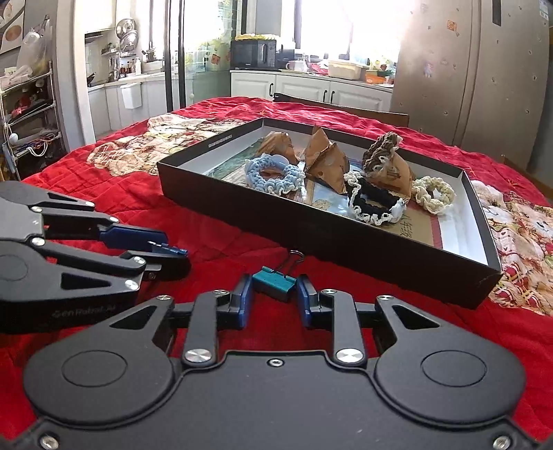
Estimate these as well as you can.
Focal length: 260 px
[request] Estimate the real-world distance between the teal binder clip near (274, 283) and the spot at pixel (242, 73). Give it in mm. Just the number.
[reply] 2205
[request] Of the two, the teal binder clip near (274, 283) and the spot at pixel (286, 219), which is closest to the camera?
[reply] teal binder clip near (274, 283)
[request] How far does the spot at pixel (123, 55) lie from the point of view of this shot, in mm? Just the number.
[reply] 2770
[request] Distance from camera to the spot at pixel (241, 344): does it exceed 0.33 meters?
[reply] no
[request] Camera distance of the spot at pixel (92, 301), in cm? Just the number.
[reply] 8.8
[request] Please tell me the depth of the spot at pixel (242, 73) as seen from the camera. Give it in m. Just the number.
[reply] 1.936
